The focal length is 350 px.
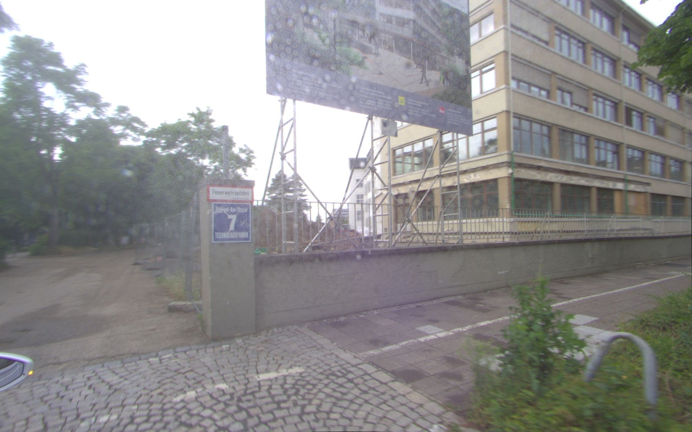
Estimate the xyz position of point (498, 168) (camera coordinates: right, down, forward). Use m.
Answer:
(10.22, -3.48, 23.73)

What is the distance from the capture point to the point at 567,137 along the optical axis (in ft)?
93.7

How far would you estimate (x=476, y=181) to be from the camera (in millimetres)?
25186

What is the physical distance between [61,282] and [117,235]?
3528 centimetres

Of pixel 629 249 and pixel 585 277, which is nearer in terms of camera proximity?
pixel 585 277

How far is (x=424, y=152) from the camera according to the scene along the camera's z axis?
29846 millimetres

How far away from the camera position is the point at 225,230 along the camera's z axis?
4493 mm

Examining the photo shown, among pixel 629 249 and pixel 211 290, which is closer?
pixel 211 290

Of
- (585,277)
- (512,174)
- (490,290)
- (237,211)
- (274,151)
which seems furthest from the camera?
(512,174)

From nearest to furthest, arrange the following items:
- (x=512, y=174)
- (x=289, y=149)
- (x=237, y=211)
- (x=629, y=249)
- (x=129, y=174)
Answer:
1. (x=237, y=211)
2. (x=289, y=149)
3. (x=629, y=249)
4. (x=512, y=174)
5. (x=129, y=174)

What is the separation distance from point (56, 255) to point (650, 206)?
170 feet

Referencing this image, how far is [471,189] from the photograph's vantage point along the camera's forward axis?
1194 inches

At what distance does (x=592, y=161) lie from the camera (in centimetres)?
2943

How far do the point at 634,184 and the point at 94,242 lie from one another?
2054 inches

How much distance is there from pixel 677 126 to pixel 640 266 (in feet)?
140

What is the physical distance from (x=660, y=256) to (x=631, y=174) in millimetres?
26485

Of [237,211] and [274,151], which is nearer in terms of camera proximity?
[237,211]

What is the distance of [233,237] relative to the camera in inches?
179

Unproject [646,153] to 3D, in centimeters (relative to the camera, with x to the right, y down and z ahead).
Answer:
(3022, -671, 3570)

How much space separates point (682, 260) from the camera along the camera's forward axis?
13.7 meters

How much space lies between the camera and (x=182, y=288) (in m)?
8.25

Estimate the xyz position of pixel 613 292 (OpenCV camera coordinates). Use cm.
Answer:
(562, 141, 744)

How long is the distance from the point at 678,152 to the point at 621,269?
1679 inches
